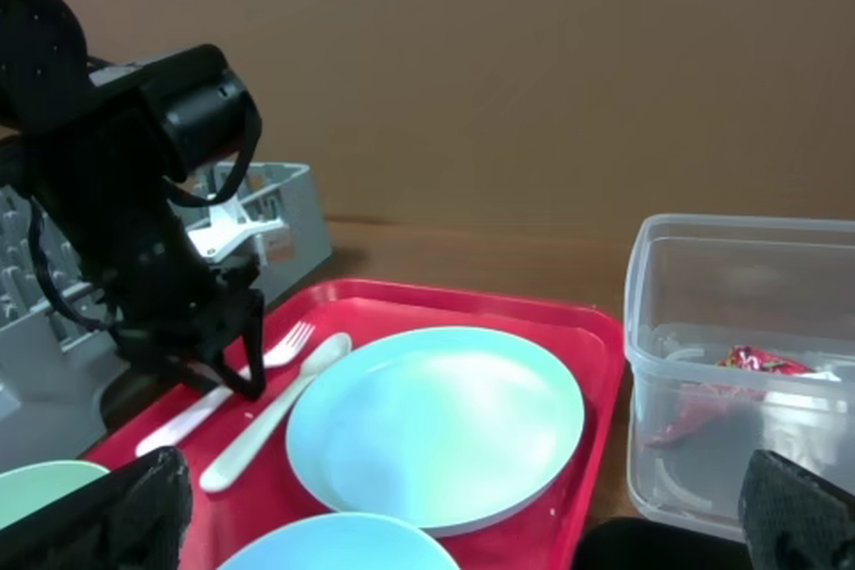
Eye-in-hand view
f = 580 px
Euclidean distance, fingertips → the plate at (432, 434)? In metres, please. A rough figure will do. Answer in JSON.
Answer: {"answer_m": 0.28}
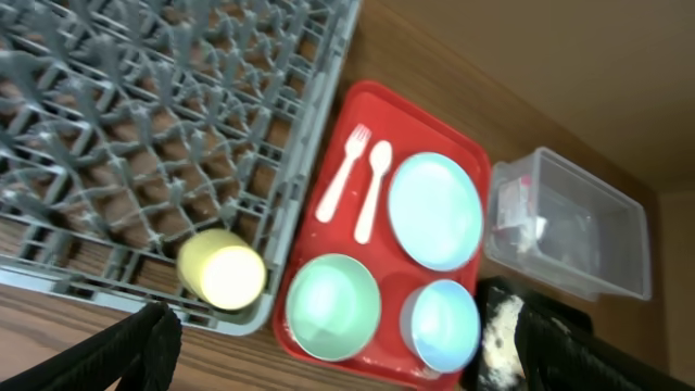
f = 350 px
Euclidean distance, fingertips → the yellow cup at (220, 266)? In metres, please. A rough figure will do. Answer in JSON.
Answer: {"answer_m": 0.24}
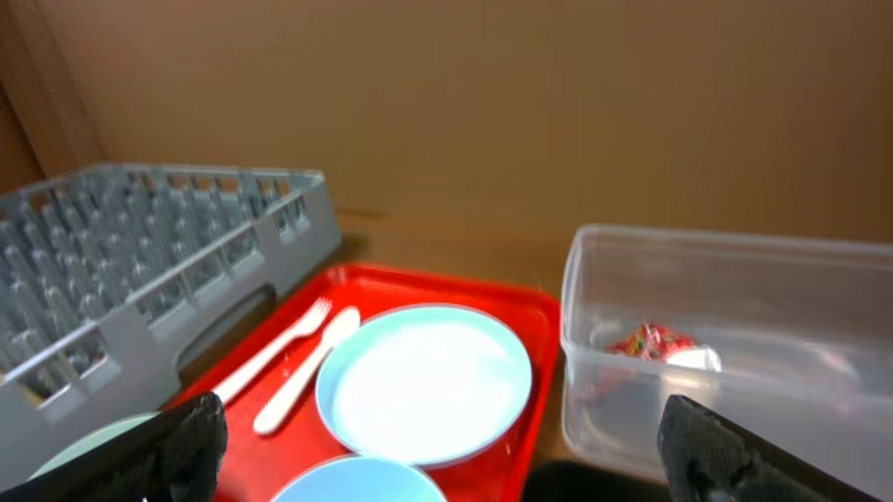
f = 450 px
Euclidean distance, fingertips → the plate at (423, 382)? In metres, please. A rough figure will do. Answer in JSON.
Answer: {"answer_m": 0.32}
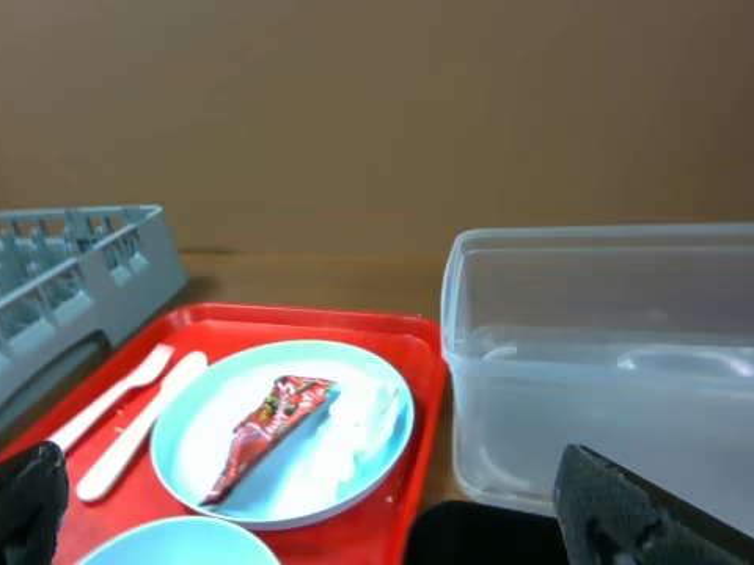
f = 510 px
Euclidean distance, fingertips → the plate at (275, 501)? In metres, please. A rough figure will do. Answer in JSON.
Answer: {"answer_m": 0.24}
